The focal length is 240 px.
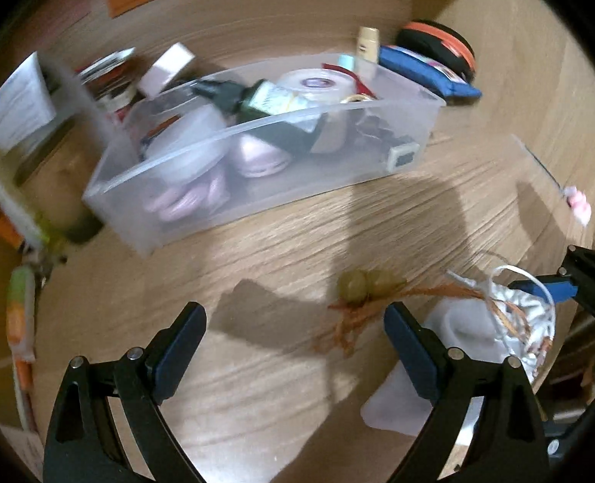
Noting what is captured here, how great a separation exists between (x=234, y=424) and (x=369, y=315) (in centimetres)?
9.6

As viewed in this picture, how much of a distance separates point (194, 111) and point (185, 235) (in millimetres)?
95

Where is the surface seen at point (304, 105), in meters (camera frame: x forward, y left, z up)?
(0.128, -0.005, 0.084)

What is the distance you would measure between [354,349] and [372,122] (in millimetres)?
137

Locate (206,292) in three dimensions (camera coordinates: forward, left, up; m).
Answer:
(0.139, 0.058, -0.032)

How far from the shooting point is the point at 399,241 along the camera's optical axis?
0.489 ft

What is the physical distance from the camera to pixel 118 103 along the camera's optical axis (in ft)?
0.54

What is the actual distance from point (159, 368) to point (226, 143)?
0.360ft

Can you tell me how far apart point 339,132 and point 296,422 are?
0.17m

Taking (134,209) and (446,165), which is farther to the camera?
(446,165)

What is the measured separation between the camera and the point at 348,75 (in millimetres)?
160

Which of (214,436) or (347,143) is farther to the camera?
(347,143)

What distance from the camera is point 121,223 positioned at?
4.93 inches

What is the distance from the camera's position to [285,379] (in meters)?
0.11

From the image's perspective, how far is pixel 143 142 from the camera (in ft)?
0.48

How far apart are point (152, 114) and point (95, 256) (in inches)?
6.45

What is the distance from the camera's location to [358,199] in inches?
6.79

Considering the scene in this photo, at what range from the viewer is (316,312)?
0.13 meters

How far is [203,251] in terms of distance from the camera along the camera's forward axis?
0.16 metres

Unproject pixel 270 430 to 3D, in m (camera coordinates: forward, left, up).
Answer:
(0.092, 0.013, -0.097)

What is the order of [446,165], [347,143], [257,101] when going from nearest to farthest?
[257,101] < [347,143] < [446,165]

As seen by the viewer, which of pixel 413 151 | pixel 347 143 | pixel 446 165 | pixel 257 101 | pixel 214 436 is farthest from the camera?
pixel 446 165

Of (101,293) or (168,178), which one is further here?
(101,293)
